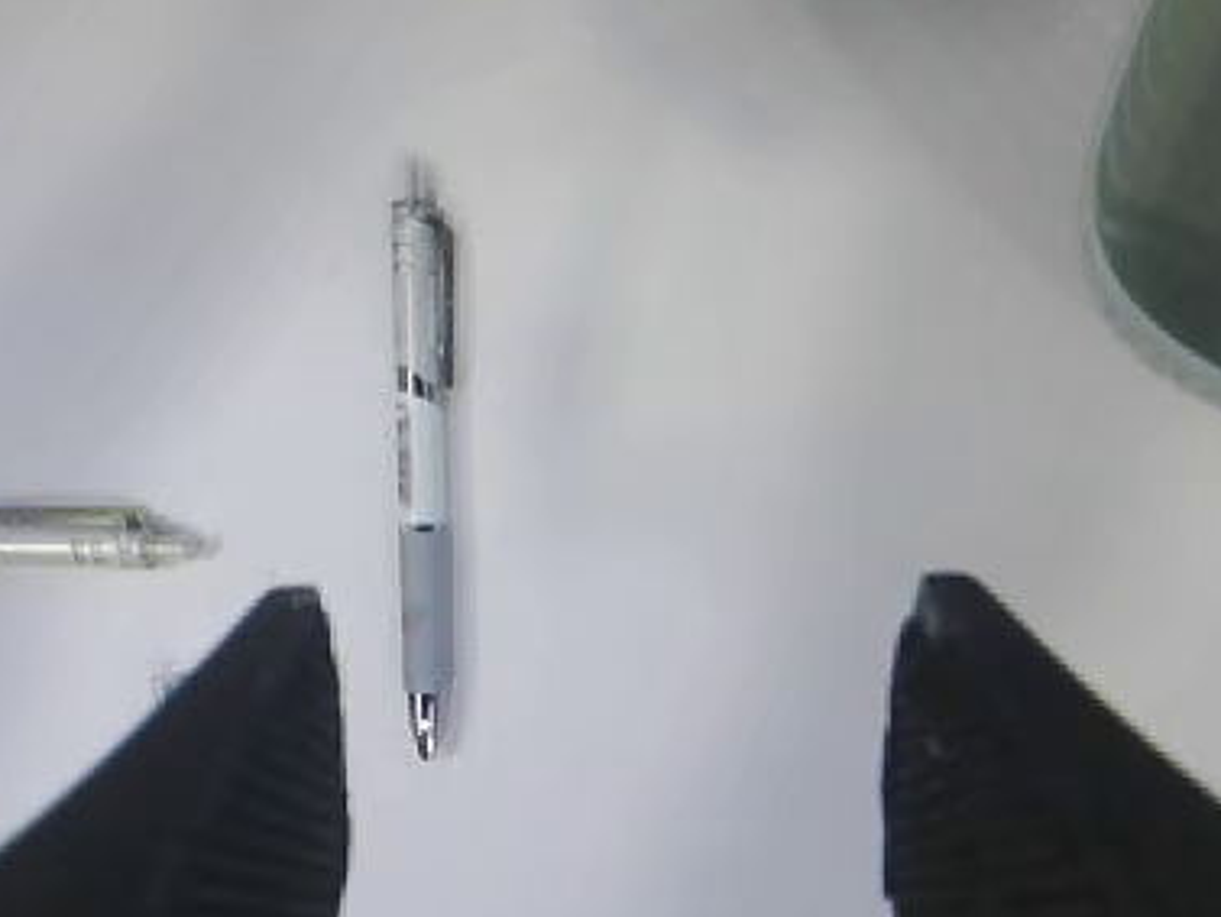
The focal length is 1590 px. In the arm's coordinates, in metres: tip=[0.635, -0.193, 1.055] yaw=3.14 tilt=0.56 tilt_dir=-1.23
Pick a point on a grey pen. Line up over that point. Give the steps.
Grey pen: pixel (422, 241)
Spot straight below the gripper: (806, 499)
Offset right in the image ≈ -0.096 m
Offset up in the image ≈ 0.066 m
Image right, in the arm's axes = (cos(yaw), sin(yaw)) = (cos(3.14), sin(3.14)) = (-1.000, 0.002)
Image up, in the arm's axes = (-sin(yaw), cos(yaw)) = (-0.002, -1.000)
Move = offset right * image right + offset up * image up = -0.096 * (-1.000, 0.002) + 0.066 * (-0.002, -1.000) = (0.096, -0.066) m
Goal = tip + move = (0.635, -0.193) + (0.096, -0.066) = (0.731, -0.259) m
Distance to move = sqrt(0.096^2 + (-0.066)^2) = 0.116 m
Lined up before the move (within 0.02 m)? 0.116 >= 0.02, so no
